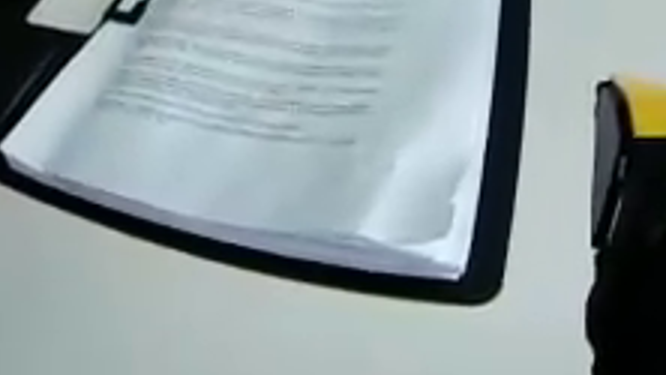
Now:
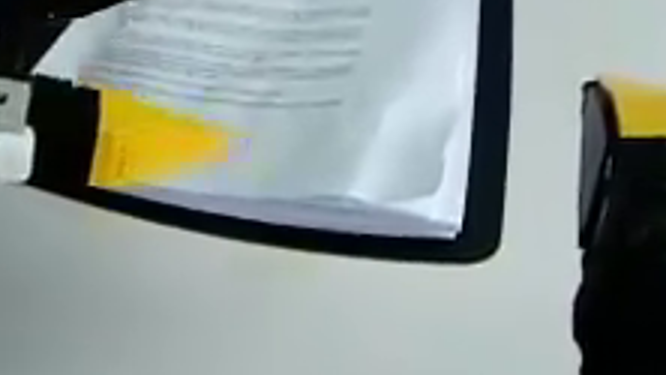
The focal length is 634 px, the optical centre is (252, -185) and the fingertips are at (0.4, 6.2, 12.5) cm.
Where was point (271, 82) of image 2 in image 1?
[288, 116]
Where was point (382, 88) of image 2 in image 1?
[397, 129]
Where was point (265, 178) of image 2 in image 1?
[278, 211]
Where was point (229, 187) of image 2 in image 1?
[241, 217]
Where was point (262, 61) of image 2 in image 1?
[279, 94]
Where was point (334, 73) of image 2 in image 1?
[350, 111]
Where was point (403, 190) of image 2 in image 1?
[413, 232]
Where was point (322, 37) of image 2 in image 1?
[340, 73]
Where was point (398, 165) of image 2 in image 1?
[409, 206]
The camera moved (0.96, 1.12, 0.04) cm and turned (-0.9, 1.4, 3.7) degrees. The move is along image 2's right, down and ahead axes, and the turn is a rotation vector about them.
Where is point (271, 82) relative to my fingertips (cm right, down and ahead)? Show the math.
In image 1: (288, 116)
Lens distortion: too large to triangulate
Depth by eye ≈ 25.9 cm
Right of the camera ≈ 0.8 cm
Down from the camera ≈ 11.7 cm
Offset = (right, down, depth) - fingertips = (0.8, 11.7, 25.9) - (0.4, 6.2, 12.5) = (0.4, 5.5, 13.4) cm
Between the fingers? no
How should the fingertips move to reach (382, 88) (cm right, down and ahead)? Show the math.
In image 1: (397, 129)
Lens distortion: too large to triangulate
Depth by eye ≈ 23.4 cm
Right of the camera ≈ 5.2 cm
Down from the camera ≈ 11.0 cm
Offset = (right, down, depth) - fingertips = (5.2, 11.0, 23.4) - (0.4, 6.2, 12.5) = (4.8, 4.8, 10.9) cm
Between the fingers? no
